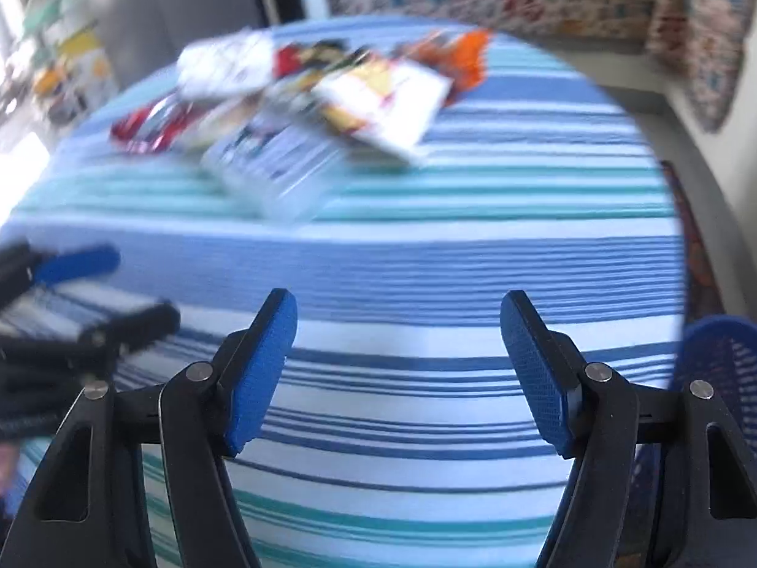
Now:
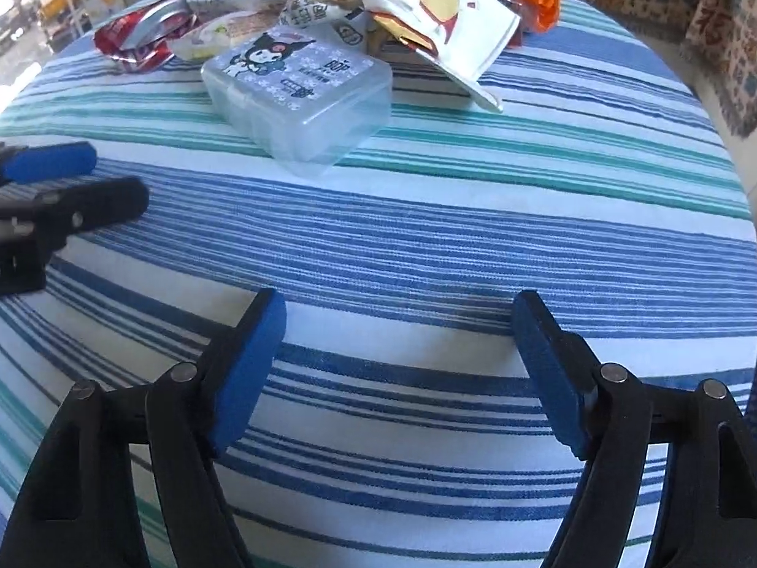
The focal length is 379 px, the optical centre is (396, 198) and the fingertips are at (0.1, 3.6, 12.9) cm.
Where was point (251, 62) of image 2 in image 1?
[240, 150]
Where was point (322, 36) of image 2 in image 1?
[293, 122]
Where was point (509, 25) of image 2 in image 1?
[439, 92]
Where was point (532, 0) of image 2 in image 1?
[461, 62]
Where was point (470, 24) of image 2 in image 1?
[403, 98]
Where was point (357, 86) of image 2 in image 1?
[320, 161]
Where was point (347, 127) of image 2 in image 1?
[316, 193]
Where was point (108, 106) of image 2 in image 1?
[127, 186]
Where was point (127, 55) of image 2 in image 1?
[139, 143]
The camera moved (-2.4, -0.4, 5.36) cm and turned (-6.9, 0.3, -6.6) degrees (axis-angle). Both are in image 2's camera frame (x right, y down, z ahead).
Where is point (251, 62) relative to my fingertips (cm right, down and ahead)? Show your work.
Same point in image 1: (240, 150)
Lens distortion: too large to triangulate
Depth ≈ 16.1 cm
Right of the camera ≈ -6.8 cm
Down from the camera ≈ -6.4 cm
From the fingertips = (right, down, depth) − fingertips = (-6.8, -6.4, 16.1) − (0.1, 3.6, 12.9) = (-6.9, -10.0, 3.2) cm
Would the fingertips close on that exact spot? no
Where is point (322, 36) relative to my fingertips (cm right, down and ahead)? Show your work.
Same point in image 1: (293, 122)
Lens distortion: too large to triangulate
Depth ≈ 18.2 cm
Right of the camera ≈ -3.8 cm
Down from the camera ≈ -8.5 cm
From the fingertips = (right, down, depth) − fingertips = (-3.8, -8.5, 18.2) − (0.1, 3.6, 12.9) = (-3.9, -12.1, 5.3) cm
Would the fingertips close on that exact spot? no
